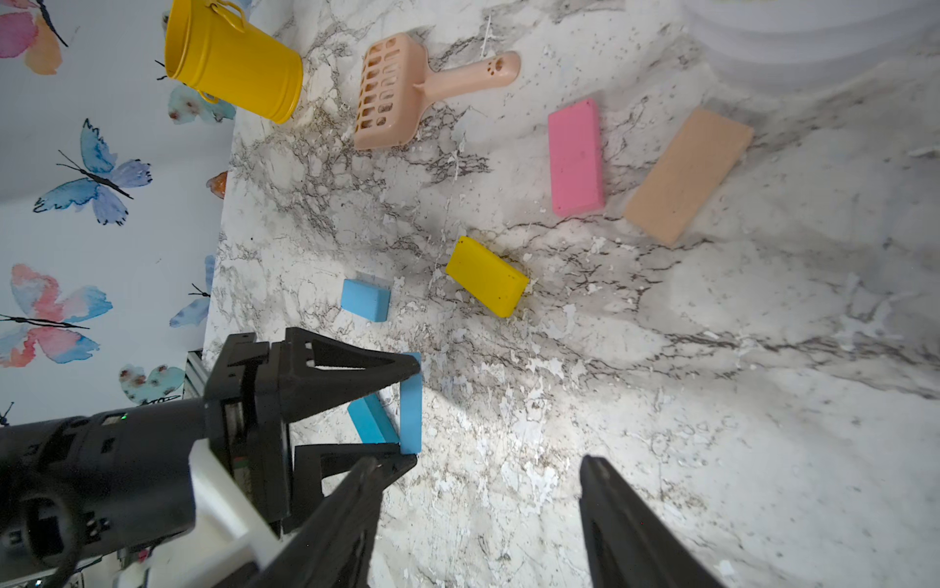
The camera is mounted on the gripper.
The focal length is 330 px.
Q1. Compute the distance from the fingertips to the pink block at [573, 123]. A rough figure will do. Write numbers in words.
A1. one hundred ninety-four millimetres

Q2. Compute the distance from the fingertips to the yellow block at [481, 272]. A rough figure will do. Write numbers in words.
A2. one hundred fifty-six millimetres

Q3. Compute the distance from the fingertips to the light blue block at [367, 299]. A rough figure will do. Write numbers in words.
A3. two hundred forty-five millimetres

